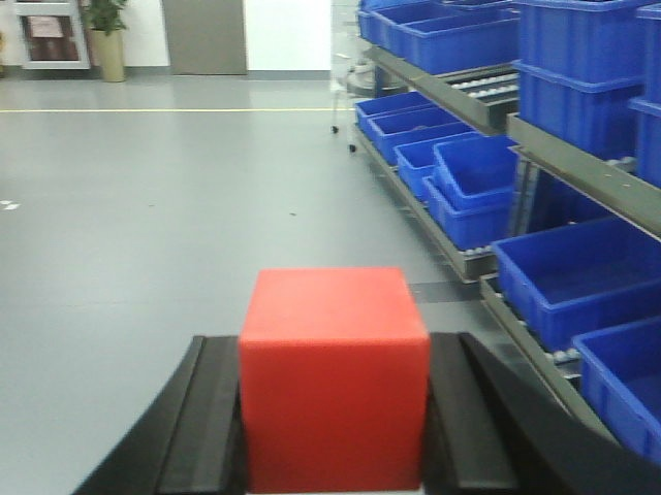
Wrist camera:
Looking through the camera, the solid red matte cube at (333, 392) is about 0.09 m away.
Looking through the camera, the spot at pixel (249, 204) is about 2.66 m away.
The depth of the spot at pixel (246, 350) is 0.09 m.
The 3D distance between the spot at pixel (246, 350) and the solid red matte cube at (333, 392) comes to 0.02 m.
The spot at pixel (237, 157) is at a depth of 3.34 m.
